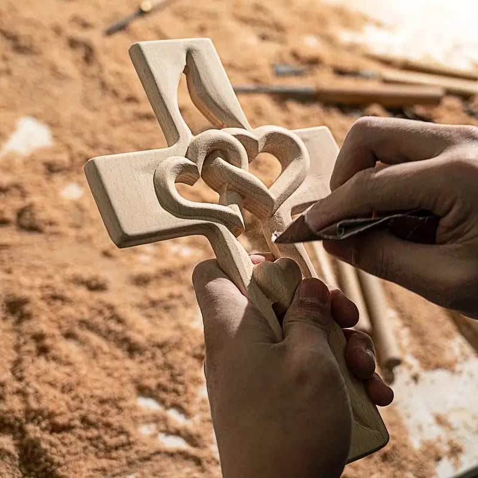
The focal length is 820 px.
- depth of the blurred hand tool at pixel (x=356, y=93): 0.738 metres
